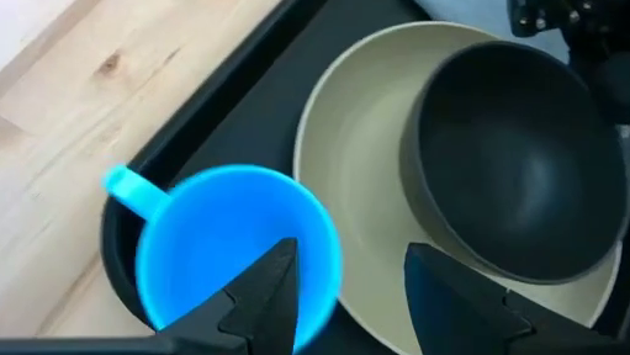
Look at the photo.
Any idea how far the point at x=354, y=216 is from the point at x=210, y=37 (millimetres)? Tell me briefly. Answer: I'd say 176 millimetres.
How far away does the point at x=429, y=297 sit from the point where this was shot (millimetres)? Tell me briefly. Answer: Roughly 86 millimetres from the viewpoint.
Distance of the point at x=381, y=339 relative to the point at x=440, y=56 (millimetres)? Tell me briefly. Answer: Estimated: 227 millimetres.
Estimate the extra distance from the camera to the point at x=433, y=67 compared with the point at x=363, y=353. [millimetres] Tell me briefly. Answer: 61 millimetres.
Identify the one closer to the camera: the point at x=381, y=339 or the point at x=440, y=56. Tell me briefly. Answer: The closer one is the point at x=381, y=339.
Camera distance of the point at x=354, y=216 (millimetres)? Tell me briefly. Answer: Its depth is about 288 millimetres.
